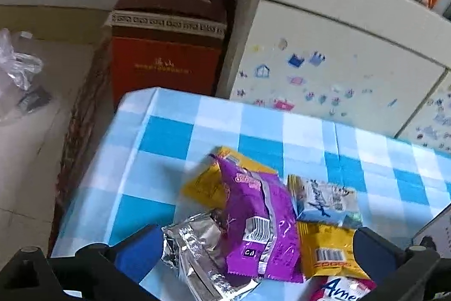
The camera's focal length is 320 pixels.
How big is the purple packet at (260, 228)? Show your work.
Actual span ≈ 9.3 cm
Edge pixels: (255, 172), (265, 277)
Span in pixels = √((265 - 255)² + (277 - 172)²) = 105 px
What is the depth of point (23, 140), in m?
0.57
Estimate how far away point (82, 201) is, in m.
0.27
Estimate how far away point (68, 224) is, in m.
0.25
